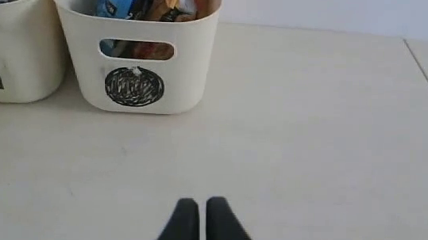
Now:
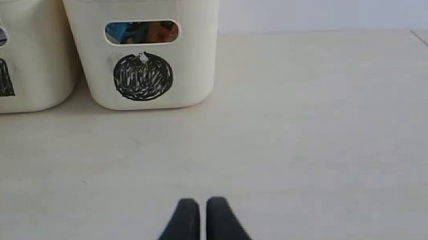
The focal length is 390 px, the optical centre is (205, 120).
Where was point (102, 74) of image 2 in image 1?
[93, 80]
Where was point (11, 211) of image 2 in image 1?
[0, 221]
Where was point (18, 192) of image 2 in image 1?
[7, 200]
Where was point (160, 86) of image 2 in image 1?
[150, 96]
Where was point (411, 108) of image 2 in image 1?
[388, 138]
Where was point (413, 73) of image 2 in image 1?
[397, 95]
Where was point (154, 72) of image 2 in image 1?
[146, 84]
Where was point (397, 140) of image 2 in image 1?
[368, 175]
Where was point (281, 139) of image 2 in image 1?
[261, 162]
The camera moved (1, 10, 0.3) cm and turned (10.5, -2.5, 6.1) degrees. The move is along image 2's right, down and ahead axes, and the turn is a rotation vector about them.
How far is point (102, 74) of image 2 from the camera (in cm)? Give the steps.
In image 1: (93, 80)
Lens distortion: small
Corrected for the turn = (93, 80) rotated by (-10.5, 2.5, -6.1) degrees = (111, 163)
Disparity in y = 163 − 74 = 89 px
Pixels from centre = 163 − 120 = 43 px
Depth = (focal length × move down − pixels from centre × move ahead) ÷ disparity = (390 × 10 − 43 × 0.3) ÷ 89 = (3900 − 12.9) ÷ 89 = 3887.1 ÷ 89 = 43.7 cm
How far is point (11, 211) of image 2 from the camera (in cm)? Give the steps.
In image 1: (0, 221)
Lens distortion: small
Corrected for the turn = (0, 221) rotated by (-10.5, 2.5, -6.1) degrees = (24, 321)
Disparity in y = 321 − 211 = 110 px
Pixels from centre = 321 − 120 = 201 px
Depth = (focal length × move down − pixels from centre × move ahead) ÷ disparity = (390 × 10 − 201 × 0.3) ÷ 110 = (3900 − 60.3) ÷ 110 = 3839.7 ÷ 110 = 34.9 cm
